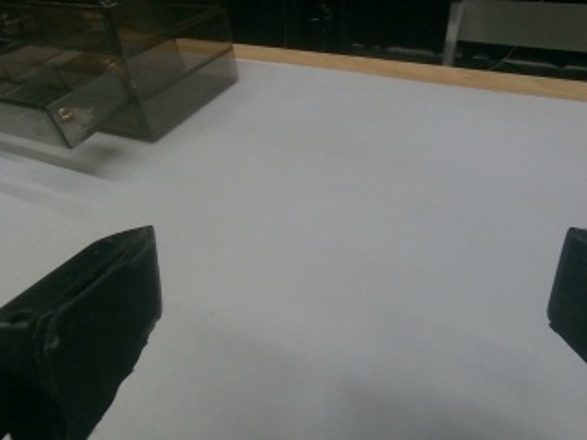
the surface at x=55, y=209 → the surface at x=386, y=274 length - 225 millimeters
the surface at x=549, y=356 depth estimate - 168 millimeters
the surface at x=33, y=81 range from camera - 354 millimeters
more distant: the surface at x=211, y=228 or the surface at x=386, y=274 - the surface at x=211, y=228
camera-to-surface at x=55, y=209 distance - 279 millimeters
farther from viewpoint the surface at x=193, y=132 vs the surface at x=24, y=123 - the surface at x=193, y=132
